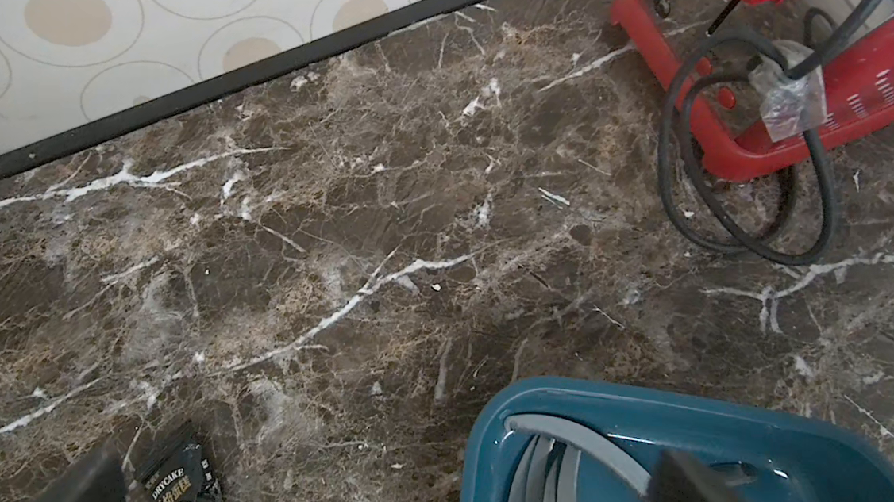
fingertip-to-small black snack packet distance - 33 cm.
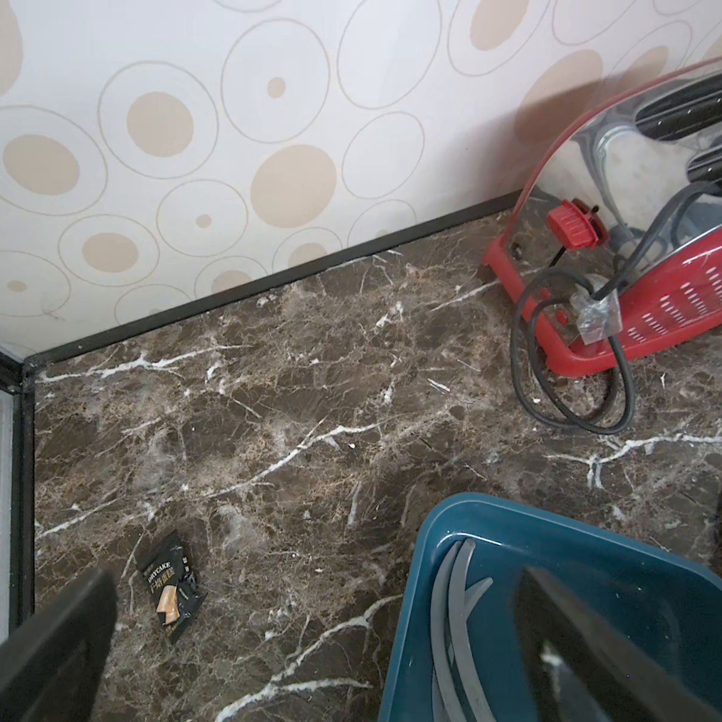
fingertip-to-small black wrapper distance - 36 cm.
